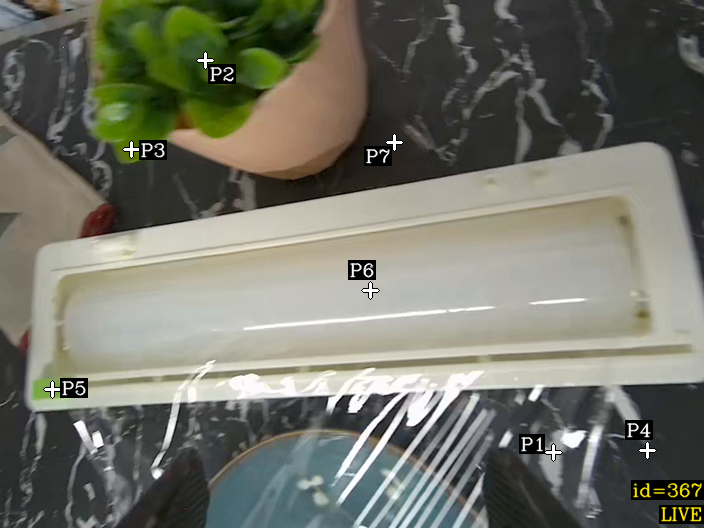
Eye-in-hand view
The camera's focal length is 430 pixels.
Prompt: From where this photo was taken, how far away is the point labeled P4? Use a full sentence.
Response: The point labeled P4 sits 9.5 in from the camera.

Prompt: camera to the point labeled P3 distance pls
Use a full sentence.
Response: From the viewpoint of this photo, the point labeled P3 is 7.3 in away.

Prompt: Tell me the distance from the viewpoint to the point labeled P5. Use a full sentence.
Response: The depth of the point labeled P5 is 10.8 in.

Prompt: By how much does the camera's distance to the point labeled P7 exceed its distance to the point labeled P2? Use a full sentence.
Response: The difference in camera distance, the point labeled P7 minus the point labeled P2, is 5.2 in.

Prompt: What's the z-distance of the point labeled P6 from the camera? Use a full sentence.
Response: The camera sees the point labeled P6 at a depth of 8.9 in.

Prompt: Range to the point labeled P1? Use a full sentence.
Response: The point labeled P1 has a depth from the camera of 10.0 in.

